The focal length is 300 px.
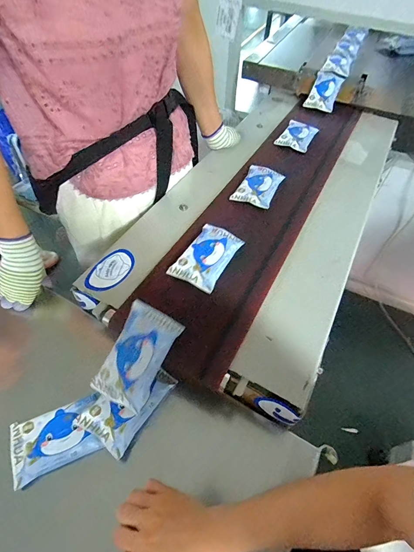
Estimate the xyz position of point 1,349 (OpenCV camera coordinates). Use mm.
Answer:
(-580, 207, 862)

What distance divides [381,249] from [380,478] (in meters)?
1.271

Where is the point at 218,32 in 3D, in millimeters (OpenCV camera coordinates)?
(40, -812, 1017)

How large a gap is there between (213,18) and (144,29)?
29.41 inches

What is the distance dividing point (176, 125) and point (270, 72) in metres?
0.619

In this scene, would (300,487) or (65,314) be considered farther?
(65,314)

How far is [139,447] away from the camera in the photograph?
1.541 feet

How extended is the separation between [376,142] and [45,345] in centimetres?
127.1

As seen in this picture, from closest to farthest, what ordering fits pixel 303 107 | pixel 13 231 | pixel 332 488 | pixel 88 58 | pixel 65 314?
pixel 332 488, pixel 88 58, pixel 13 231, pixel 65 314, pixel 303 107

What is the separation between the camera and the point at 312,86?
3.277ft

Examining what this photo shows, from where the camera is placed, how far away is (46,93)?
1.528ft

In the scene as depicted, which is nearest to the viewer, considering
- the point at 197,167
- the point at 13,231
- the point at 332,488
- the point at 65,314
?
the point at 332,488

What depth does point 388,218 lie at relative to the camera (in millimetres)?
1290

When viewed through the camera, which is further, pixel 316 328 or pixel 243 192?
pixel 243 192

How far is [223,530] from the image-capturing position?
368 mm

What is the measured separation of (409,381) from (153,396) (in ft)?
4.299

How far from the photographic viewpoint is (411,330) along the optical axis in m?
1.455

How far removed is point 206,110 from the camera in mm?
720

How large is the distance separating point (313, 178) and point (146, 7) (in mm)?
508

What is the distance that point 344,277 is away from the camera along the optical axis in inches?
21.76

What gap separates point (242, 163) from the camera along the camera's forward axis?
76.8 cm

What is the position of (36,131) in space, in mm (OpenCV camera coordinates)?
(-292, -248, 523)

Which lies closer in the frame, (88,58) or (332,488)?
(332,488)
